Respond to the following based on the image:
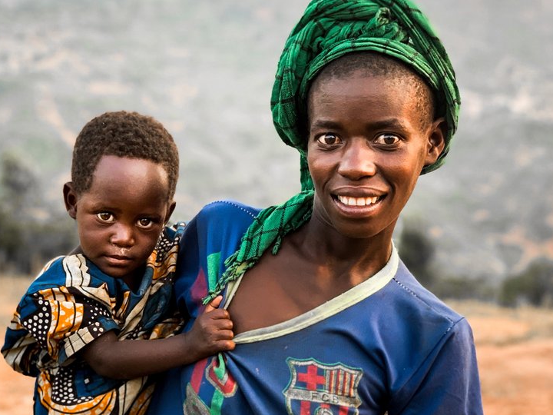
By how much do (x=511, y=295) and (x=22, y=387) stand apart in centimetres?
1767

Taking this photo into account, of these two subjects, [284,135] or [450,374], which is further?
[284,135]

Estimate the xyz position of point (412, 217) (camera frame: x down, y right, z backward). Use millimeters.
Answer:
(403, 5261, -31451)

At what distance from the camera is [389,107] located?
1558 millimetres

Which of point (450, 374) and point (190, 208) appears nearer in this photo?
point (450, 374)

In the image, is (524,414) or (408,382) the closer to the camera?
(408,382)

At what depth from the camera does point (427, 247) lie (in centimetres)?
2760

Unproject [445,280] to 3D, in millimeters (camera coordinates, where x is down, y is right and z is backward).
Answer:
(2533, 5820, -27974)

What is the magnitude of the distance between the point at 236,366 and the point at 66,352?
384 mm

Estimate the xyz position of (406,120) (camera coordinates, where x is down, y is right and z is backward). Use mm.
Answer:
(-169, 253, -1576)

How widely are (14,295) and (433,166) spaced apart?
16022 millimetres

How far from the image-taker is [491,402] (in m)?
8.08

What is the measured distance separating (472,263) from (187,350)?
54316 mm

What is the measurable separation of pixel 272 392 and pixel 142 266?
500mm

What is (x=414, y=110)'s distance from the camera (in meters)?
1.59

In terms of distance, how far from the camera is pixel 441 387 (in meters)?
1.56

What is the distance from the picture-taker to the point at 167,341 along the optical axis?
5.66 ft

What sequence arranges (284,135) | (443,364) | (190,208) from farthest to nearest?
1. (190,208)
2. (284,135)
3. (443,364)

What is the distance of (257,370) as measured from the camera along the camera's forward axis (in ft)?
5.32

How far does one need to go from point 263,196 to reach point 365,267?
224 ft

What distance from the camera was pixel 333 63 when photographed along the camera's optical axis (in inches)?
63.6

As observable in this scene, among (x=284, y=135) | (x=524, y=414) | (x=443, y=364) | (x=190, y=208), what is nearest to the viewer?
(x=443, y=364)

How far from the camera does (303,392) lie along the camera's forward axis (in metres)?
1.60
